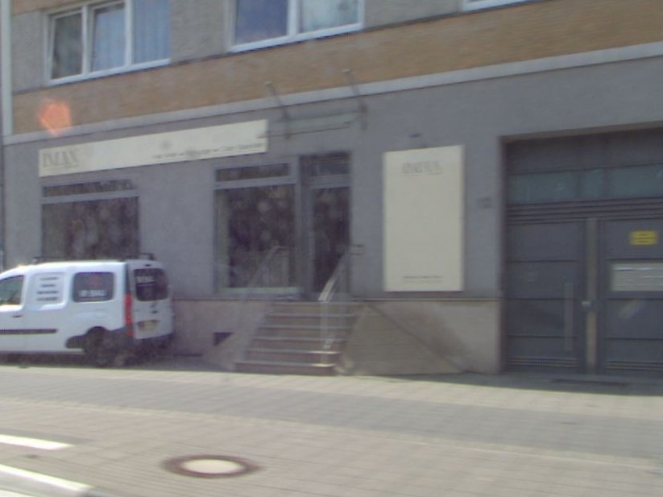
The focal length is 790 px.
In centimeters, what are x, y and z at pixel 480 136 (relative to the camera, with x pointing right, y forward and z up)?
(224, 1298, 165)

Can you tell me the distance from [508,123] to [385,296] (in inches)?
125

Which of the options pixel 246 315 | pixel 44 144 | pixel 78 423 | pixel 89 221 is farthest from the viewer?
pixel 89 221

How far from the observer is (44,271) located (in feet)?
44.0

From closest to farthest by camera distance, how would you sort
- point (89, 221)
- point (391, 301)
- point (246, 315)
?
point (246, 315) < point (391, 301) < point (89, 221)

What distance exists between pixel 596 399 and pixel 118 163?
383 inches

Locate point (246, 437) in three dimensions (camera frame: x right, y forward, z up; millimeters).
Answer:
(-784, 7122, -1663)

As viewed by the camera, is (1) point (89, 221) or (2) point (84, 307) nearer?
(2) point (84, 307)

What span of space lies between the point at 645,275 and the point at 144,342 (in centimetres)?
780

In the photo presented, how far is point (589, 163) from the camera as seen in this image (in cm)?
1296

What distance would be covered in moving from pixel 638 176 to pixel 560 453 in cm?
671

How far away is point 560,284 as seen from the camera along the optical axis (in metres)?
13.0

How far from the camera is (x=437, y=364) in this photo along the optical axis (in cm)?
1260

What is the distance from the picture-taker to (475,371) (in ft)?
42.0

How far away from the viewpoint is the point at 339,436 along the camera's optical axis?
7.32m

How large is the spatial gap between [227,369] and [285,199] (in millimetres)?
8637

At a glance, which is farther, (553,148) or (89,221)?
(89,221)

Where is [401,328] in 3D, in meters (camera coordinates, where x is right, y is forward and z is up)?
(1.08, 13.11, -1.25)

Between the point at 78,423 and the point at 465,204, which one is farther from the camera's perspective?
the point at 465,204

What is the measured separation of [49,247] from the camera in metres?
16.5

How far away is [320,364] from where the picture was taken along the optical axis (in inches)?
471

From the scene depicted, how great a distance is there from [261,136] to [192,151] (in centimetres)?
143

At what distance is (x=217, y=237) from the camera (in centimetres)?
1476
